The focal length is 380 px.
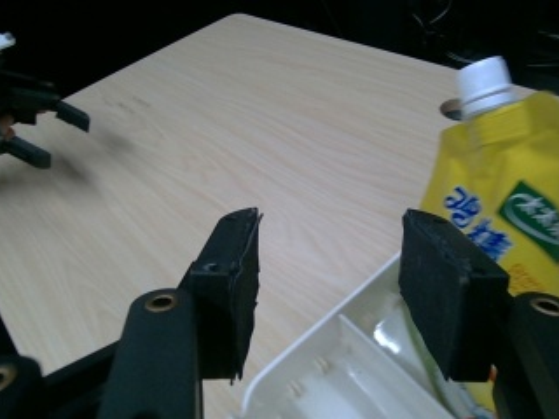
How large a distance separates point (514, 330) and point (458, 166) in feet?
0.470

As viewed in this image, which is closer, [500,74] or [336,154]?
[500,74]

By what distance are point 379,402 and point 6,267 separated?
1.300 feet

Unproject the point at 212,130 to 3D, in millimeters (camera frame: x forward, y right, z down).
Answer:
(519, -91, -108)

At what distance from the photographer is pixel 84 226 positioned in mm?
435

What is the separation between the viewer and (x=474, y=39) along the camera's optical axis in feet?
5.487

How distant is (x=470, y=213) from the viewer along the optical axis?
17.9 cm

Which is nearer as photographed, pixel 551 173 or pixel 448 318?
pixel 448 318

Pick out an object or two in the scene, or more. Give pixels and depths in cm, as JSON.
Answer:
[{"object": "pouch", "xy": [552, 227], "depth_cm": 14.3}, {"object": "tray", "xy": [334, 367], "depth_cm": 27.5}]

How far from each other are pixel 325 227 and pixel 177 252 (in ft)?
0.494

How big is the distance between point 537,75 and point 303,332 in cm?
182.0

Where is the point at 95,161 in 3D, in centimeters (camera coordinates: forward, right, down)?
(51.9, -24.8, -6.5)

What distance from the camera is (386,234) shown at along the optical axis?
0.353m

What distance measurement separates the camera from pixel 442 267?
0.076 metres

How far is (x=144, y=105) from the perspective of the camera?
1.964 feet

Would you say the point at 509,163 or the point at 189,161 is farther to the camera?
the point at 189,161

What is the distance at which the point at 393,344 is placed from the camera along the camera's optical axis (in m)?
0.276

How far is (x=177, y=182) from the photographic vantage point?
459mm
